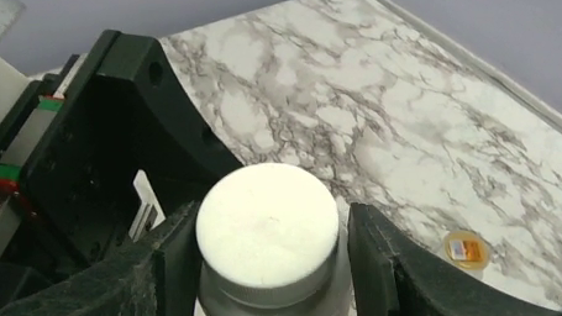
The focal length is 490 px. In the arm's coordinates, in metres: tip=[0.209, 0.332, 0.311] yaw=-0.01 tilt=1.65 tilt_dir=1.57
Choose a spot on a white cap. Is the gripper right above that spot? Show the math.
White cap: at (267, 228)
Going straight down, the gripper lands at: (276, 213)
Offset right in the image ≈ -0.003 m
Offset up in the image ≈ -0.015 m
Image right, in the arm's axes = (cos(yaw), sin(yaw)) = (cos(-0.01), sin(-0.01)) = (1.000, -0.010)
Image up, in the arm's axes = (-sin(yaw), cos(yaw)) = (0.010, 1.000)
Move = offset right · image right + offset up · image up = -0.003 · (1.000, -0.010) + (-0.015) · (0.010, 1.000) = (-0.003, -0.015) m
New position = tip + move = (0.209, 0.332) + (-0.003, -0.015) = (0.206, 0.317) m
Distance to move = √((-0.003)² + (-0.015)²) = 0.015 m
Lined up (within 0.02 m)? 0.015 < 0.02, so yes
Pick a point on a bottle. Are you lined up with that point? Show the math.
Bottle: at (276, 278)
Going straight down, the gripper lands at: (276, 213)
Offset right in the image ≈ 0.000 m
Offset up in the image ≈ -0.029 m
Image right, in the arm's axes = (cos(yaw), sin(yaw)) = (cos(-0.01), sin(-0.01)) = (1.000, -0.010)
Image up, in the arm's axes = (-sin(yaw), cos(yaw)) = (0.010, 1.000)
Move = offset right · image right + offset up · image up = 0.000 · (1.000, -0.010) + (-0.029) · (0.010, 1.000) = (0.000, -0.029) m
New position = tip + move = (0.209, 0.332) + (0.000, -0.029) = (0.209, 0.303) m
Distance to move = √(0.000² + (-0.029)²) = 0.029 m
Lined up (within 0.02 m)? 0.029 ≥ 0.02, so no
